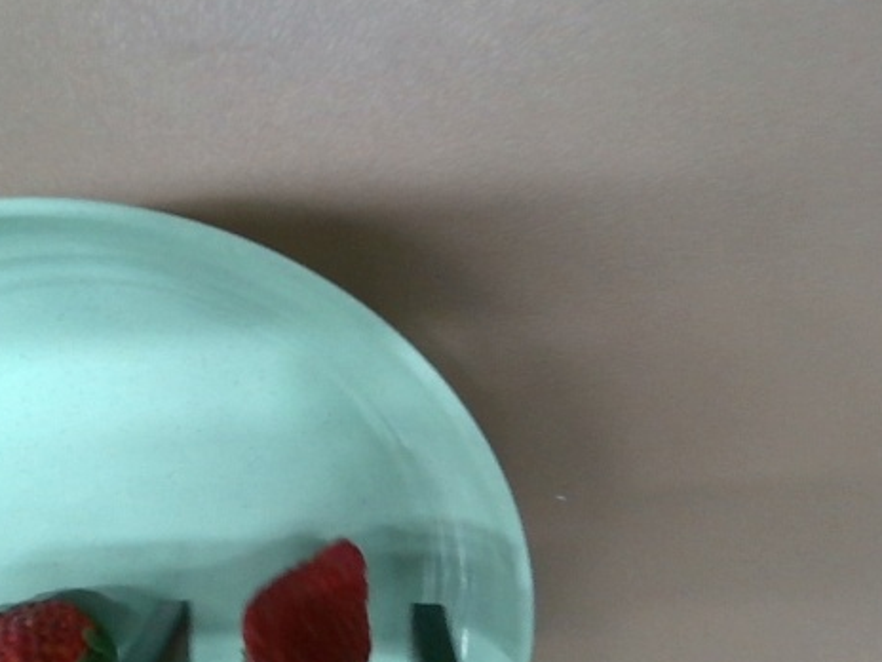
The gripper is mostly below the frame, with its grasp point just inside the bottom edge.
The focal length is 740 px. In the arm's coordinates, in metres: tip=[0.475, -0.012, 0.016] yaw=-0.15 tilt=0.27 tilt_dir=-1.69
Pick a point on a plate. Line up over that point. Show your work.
Plate: at (75, 392)
Spot straight below the gripper: (298, 642)
Gap right in the image ≈ -0.048 m
Gap up in the image ≈ 0.052 m
Image right, in the arm's axes = (cos(yaw), sin(yaw)) = (cos(-0.15), sin(-0.15)) = (0.989, -0.149)
Image up, in the arm's axes = (-sin(yaw), cos(yaw)) = (0.149, 0.989)
Move = gap right * image right + gap up * image up = -0.048 * (0.989, -0.149) + 0.052 * (0.149, 0.989) = (-0.040, 0.059) m
New position = tip + move = (0.475, -0.012) + (-0.040, 0.059) = (0.435, 0.047) m
Distance to move = sqrt((-0.040)^2 + 0.059^2) = 0.071 m
Already lined up (within 0.02 m)? 0.071 >= 0.02, so no
